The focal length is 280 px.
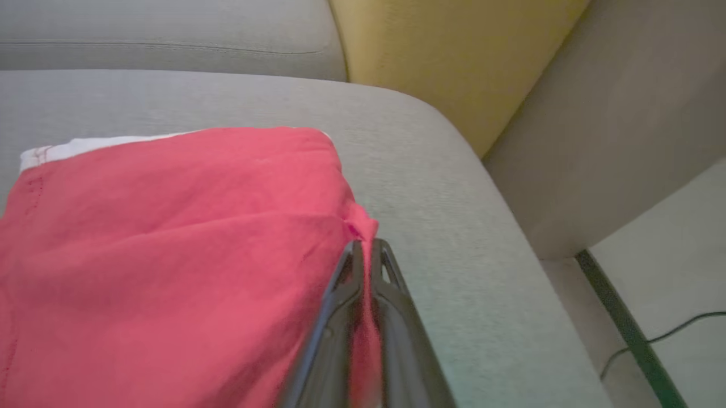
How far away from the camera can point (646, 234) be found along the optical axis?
0.541m

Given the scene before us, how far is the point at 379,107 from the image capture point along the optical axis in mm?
322

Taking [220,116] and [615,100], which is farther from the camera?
[615,100]

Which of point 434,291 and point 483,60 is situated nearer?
point 434,291

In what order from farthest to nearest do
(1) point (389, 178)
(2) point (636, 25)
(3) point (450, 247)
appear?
(2) point (636, 25)
(1) point (389, 178)
(3) point (450, 247)

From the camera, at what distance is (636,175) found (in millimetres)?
420

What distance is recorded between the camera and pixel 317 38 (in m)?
0.455

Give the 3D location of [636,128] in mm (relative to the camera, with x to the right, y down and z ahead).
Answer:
(354, -127, 346)

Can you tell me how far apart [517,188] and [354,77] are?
0.365 m

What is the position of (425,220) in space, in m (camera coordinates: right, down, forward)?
(0.049, -0.005, 0.220)

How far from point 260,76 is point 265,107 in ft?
0.255

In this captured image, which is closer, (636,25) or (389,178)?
(389,178)

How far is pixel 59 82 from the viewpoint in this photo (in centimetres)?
24.0

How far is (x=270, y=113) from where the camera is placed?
265 mm

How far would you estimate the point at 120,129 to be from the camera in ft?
0.683

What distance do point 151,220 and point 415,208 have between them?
0.566 feet

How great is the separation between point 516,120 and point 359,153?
415 mm

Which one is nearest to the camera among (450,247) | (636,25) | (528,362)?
(528,362)

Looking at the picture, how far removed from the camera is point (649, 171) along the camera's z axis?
41.4 cm

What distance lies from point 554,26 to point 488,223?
0.351 meters

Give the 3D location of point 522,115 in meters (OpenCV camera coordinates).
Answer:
(0.291, -0.203, 0.505)

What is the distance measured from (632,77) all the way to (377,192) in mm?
390

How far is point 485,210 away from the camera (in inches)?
9.91
